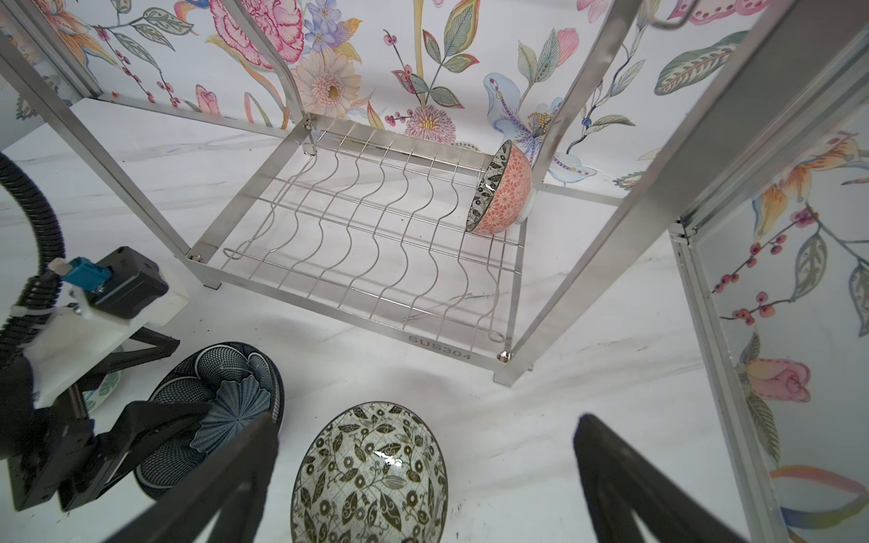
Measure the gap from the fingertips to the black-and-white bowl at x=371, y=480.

22.6 cm

